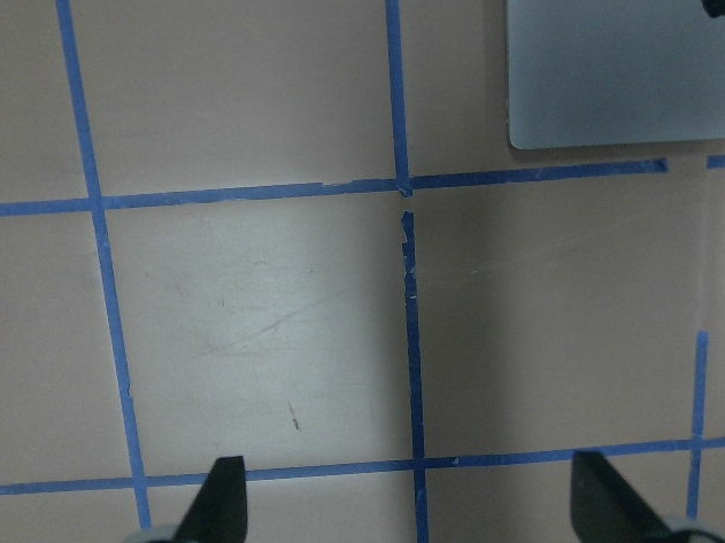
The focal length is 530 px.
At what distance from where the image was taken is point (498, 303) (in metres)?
0.43

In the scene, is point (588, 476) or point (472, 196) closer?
point (588, 476)

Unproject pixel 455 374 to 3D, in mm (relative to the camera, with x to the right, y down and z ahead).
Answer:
(77, 85, 438)

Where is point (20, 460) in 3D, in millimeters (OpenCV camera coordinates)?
(-289, 160, 448)

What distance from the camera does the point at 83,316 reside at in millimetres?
424

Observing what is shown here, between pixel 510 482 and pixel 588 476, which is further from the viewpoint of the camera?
pixel 510 482

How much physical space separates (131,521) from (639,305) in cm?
46.7

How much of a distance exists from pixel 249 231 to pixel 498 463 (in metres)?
0.28

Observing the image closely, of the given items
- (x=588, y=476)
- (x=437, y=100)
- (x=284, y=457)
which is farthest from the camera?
(x=284, y=457)

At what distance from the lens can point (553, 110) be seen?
39.2 centimetres

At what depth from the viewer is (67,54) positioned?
38.4cm

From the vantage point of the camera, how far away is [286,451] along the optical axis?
450mm

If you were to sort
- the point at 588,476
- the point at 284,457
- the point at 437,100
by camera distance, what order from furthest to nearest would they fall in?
the point at 284,457
the point at 437,100
the point at 588,476

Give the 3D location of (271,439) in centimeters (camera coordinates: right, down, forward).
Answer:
(-7.6, 14.1, 44.7)

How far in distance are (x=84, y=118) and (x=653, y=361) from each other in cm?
48.8

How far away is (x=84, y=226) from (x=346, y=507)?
12.47 inches

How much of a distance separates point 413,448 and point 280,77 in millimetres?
316

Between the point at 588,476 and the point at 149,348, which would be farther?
the point at 149,348

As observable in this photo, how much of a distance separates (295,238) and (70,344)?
0.664 feet

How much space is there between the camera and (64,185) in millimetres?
403

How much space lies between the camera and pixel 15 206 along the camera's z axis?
406 millimetres

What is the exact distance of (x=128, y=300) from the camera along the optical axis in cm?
42.2

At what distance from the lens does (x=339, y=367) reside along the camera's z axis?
1.428ft
